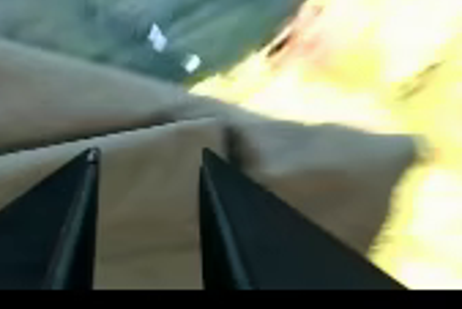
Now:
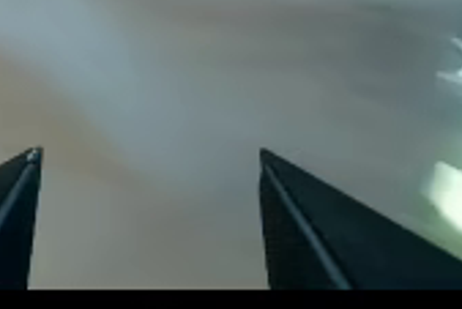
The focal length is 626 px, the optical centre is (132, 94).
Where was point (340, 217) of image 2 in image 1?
on the gripper
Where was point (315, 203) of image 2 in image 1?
on the gripper
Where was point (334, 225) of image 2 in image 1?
on the gripper
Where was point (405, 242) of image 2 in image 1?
on the gripper
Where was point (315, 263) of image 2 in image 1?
on the gripper
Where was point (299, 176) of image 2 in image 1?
on the gripper
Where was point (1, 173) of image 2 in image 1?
on the gripper
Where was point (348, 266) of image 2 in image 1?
on the gripper
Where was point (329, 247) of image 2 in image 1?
on the gripper
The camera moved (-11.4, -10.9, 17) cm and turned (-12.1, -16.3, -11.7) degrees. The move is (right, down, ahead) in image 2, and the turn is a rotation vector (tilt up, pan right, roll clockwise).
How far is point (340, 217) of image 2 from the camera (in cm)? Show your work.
In image 1: it moves with the camera, so can't triangulate
Depth ≈ 12.3 cm
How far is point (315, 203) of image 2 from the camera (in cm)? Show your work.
In image 1: it moves with the camera, so can't triangulate
Depth ≈ 13.0 cm
